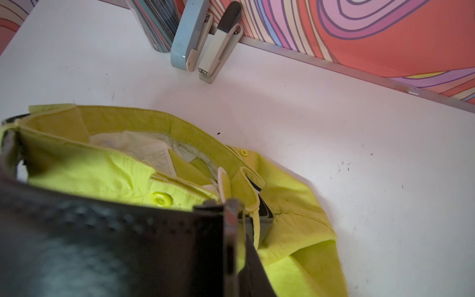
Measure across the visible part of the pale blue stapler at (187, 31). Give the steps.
True size ~ 6.7 cm
Edge pixels: (177, 28), (206, 38)
Size in pixels = sqrt((206 - 177)**2 + (38 - 28)**2) = 31 px
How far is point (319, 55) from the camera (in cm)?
39.2
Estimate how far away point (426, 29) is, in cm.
28.4
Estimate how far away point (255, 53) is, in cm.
38.5
